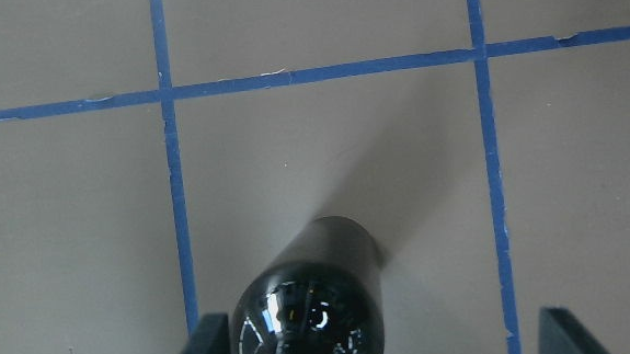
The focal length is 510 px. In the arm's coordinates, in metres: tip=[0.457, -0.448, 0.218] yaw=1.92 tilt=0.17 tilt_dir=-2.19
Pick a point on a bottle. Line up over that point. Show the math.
Bottle: pixel (308, 331)
Where the gripper would land: (389, 224)
Error right in the picture ≈ -0.032 m
Error up in the picture ≈ -0.021 m
Picture right, in the arm's axes = (cos(yaw), sin(yaw)) = (cos(1.92), sin(1.92)) = (-0.342, 0.940)
Picture up, in the arm's axes = (-sin(yaw), cos(yaw)) = (-0.940, -0.342)
Move = error right · picture right + error up · picture up = -0.032 · (-0.342, 0.940) + (-0.021) · (-0.940, -0.342) = (0.031, -0.023) m
Target = tip + move = (0.457, -0.448) + (0.031, -0.023) = (0.488, -0.471) m
Length of the move = √(0.031² + (-0.023)²) = 0.039 m
Lined up to begin with (within 0.02 m)? 0.039 ≥ 0.02, so no
